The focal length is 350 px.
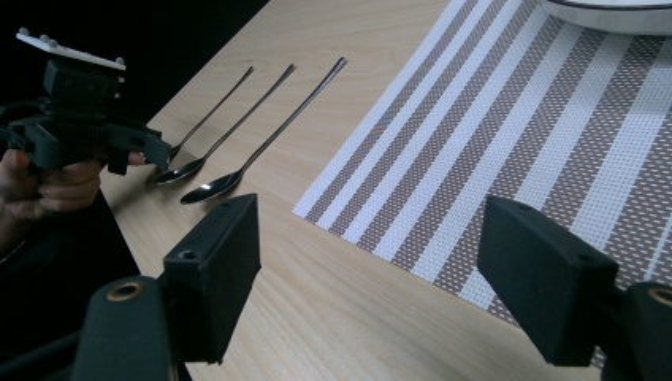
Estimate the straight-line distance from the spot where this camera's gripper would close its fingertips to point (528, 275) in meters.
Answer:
0.051

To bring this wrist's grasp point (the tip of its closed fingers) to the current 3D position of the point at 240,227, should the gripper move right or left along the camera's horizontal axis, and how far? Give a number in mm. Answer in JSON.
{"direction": "left", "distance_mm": 32}

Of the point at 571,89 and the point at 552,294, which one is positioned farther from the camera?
the point at 571,89

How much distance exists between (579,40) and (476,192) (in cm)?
9.9

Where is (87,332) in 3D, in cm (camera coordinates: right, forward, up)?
(-3.7, 5.1, -2.1)

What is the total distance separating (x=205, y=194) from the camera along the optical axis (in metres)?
0.264

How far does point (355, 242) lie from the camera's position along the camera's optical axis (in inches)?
6.72

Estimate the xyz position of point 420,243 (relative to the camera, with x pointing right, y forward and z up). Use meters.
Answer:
(0.037, 0.150, -0.023)

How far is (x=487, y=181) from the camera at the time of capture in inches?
5.92

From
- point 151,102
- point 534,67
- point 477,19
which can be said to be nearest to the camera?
point 534,67

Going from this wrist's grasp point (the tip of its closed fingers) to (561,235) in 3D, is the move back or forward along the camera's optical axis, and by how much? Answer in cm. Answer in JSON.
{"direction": "back", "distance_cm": 3.9}

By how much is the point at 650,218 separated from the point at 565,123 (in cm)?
5.4

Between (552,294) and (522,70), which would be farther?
(522,70)

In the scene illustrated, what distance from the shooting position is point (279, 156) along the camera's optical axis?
26.6 cm

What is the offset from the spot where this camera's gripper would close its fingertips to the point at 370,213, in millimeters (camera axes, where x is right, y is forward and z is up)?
(9, 65, -5)

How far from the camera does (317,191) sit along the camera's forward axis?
21.3 centimetres

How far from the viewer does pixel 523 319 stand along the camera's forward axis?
0.079 meters

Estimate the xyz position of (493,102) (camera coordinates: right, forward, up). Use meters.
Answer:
(0.082, 0.177, 0.045)

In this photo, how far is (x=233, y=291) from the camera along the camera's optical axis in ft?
0.260

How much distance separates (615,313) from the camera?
6.2 centimetres

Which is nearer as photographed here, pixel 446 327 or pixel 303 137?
pixel 446 327

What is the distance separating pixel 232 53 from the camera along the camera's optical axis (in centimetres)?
56.5

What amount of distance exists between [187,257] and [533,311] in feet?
0.242

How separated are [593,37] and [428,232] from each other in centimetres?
12.7

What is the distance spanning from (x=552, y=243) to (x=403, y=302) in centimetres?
7.7

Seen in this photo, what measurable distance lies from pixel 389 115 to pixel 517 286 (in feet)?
0.512

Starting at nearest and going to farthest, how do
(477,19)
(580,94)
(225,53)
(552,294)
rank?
(552,294) → (580,94) → (477,19) → (225,53)
